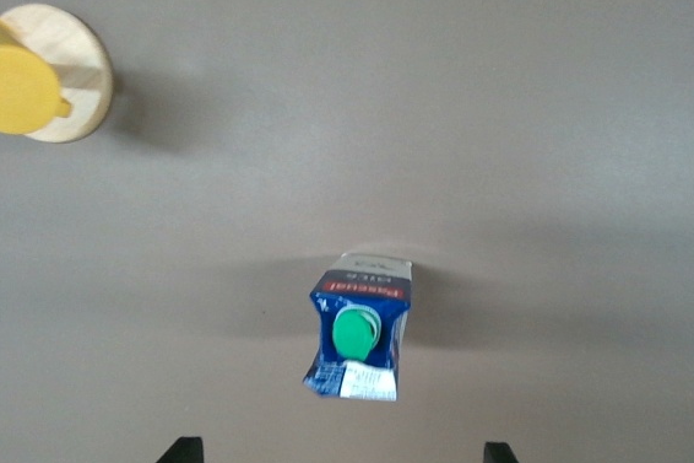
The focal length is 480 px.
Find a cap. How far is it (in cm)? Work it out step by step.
Pixel: (358, 324)
Opposite edges: (356, 306), (356, 359)
Size in the image = 359 − 306 = 53 px
True size ≈ 3.5 cm
Distance = focal length × true size / size in the image = 480 × 3.5 / 53 = 31.7 cm
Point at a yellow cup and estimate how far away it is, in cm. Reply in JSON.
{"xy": [20, 98], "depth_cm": 36.3}
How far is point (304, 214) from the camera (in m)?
0.51
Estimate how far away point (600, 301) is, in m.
0.51
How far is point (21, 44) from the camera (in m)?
0.36
